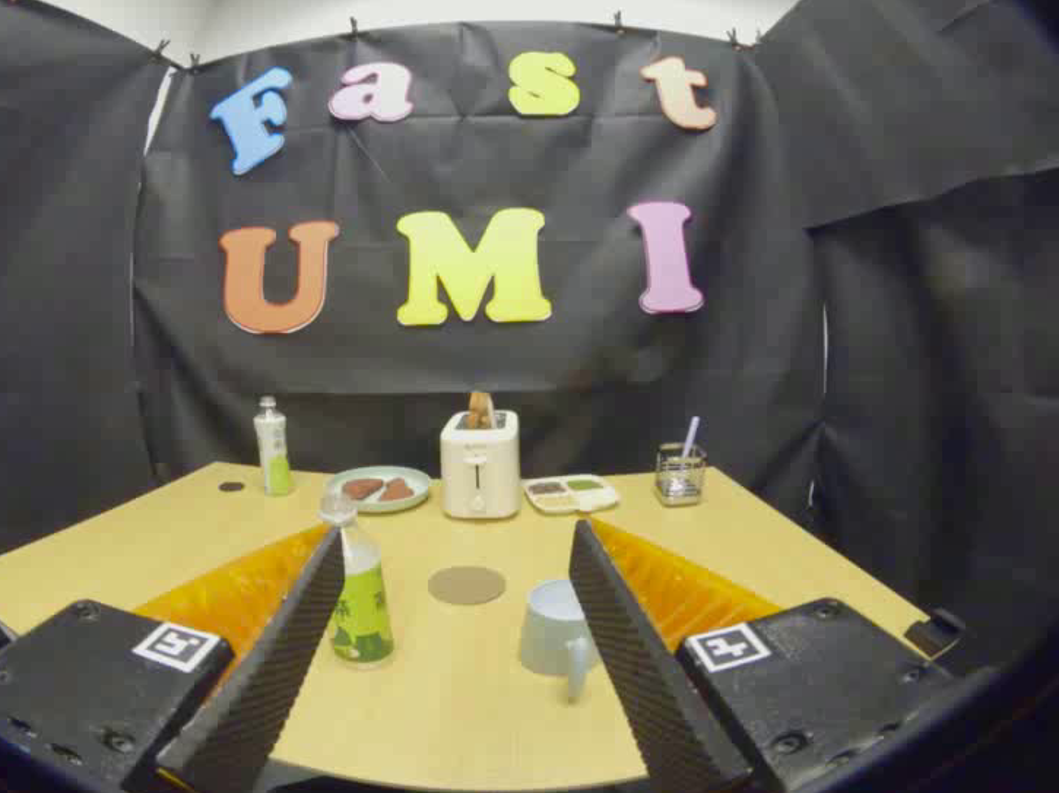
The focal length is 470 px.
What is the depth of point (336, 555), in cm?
13.3
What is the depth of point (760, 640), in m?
0.058
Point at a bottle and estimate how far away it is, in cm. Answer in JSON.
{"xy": [360, 605], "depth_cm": 34.0}
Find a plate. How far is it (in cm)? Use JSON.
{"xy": [379, 488], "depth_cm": 85.2}
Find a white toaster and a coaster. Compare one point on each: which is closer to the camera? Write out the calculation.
White toaster: pixel (479, 466), depth ≈ 72.0 cm
Coaster: pixel (468, 584), depth ≈ 51.4 cm
Comparison: 51.4 < 72.0
Answer: coaster
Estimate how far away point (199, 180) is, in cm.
107.9
